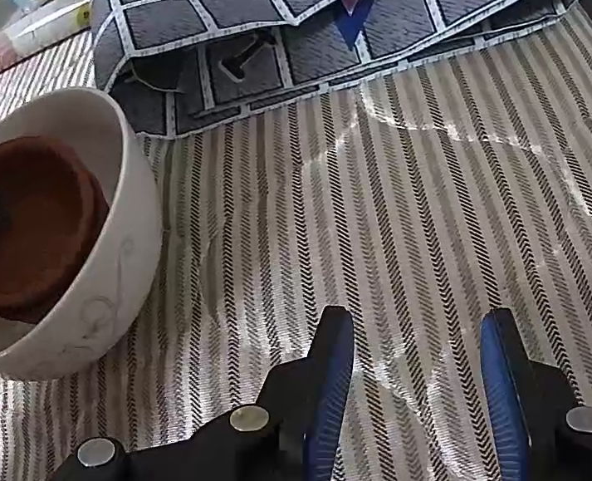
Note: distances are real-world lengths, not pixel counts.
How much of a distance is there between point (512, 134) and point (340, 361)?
0.140m

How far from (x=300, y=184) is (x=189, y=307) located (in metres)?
0.069

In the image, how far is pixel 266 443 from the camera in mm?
79

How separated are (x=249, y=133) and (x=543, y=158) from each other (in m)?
0.133

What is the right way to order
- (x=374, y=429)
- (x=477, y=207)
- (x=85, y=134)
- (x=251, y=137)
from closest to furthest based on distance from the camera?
(x=374, y=429) → (x=477, y=207) → (x=85, y=134) → (x=251, y=137)

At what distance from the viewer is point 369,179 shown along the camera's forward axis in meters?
0.205

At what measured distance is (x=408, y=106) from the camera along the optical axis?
0.218 metres

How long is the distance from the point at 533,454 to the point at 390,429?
9.3cm

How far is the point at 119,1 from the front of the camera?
230 millimetres

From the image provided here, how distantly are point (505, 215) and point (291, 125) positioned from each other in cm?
10.6

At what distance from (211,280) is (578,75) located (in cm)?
18.6

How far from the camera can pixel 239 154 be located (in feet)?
0.761

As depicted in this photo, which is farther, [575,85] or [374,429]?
[575,85]

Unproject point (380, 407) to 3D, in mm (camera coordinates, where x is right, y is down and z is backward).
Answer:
(26, 56, -163)

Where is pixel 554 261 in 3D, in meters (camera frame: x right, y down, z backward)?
(0.091, 0.009, -0.166)

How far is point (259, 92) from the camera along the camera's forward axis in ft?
0.786

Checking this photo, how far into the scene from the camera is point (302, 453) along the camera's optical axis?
76 mm

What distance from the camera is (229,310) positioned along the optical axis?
198mm

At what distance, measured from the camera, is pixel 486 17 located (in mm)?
214

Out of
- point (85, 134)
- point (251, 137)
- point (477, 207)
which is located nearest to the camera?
point (477, 207)

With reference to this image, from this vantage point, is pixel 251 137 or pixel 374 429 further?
pixel 251 137

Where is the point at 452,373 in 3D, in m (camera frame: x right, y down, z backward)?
(0.050, 0.045, -0.160)

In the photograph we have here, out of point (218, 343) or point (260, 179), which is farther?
point (260, 179)
